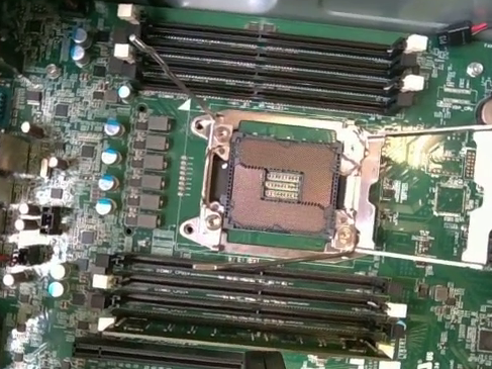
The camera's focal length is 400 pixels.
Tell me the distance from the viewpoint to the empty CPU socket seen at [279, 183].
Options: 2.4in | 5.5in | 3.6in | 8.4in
8.4in
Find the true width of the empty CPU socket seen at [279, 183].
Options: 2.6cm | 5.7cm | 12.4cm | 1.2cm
5.7cm
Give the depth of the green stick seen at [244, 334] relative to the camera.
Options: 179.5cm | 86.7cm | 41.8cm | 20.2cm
20.2cm
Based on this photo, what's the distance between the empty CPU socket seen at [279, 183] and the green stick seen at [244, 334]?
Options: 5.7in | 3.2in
3.2in
